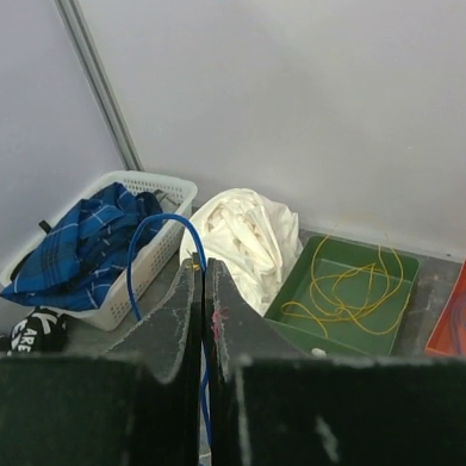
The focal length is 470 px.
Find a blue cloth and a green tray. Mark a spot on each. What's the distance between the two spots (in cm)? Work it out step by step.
Blue cloth: pixel (74, 266), depth ≈ 70.9 cm
Green tray: pixel (339, 256), depth ≈ 80.8 cm
Offset across the image ≈ 43.0 cm
Depth offset = 80.8 - 70.9 = 9.9 cm
Distance = √(offset across the image² + depth offset²) = √(43.0² + 9.9²) = 44.1 cm
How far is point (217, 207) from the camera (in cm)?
86.4
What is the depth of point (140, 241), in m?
0.818
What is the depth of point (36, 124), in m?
0.882
